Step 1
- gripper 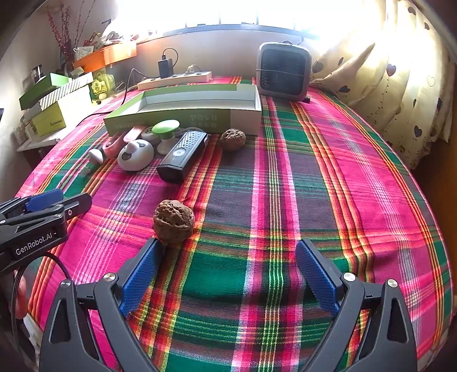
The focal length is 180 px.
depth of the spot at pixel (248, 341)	73 millimetres
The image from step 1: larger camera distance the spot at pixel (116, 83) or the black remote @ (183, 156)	The spot at pixel (116, 83)
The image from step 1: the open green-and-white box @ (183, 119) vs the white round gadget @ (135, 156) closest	The white round gadget
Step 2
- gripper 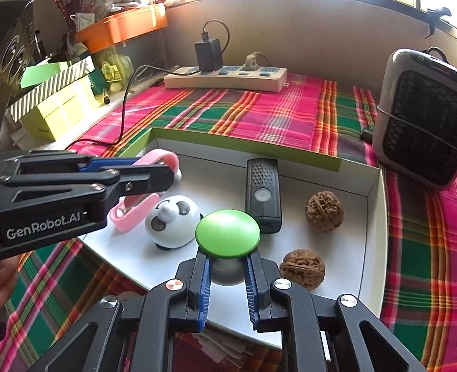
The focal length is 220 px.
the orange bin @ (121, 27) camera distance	361 millimetres
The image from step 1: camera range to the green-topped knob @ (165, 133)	175 millimetres
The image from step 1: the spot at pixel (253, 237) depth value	123 millimetres
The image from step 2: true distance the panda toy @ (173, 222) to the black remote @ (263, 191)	71 millimetres
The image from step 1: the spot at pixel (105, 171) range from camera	178 millimetres
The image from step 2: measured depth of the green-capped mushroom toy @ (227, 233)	107 millimetres
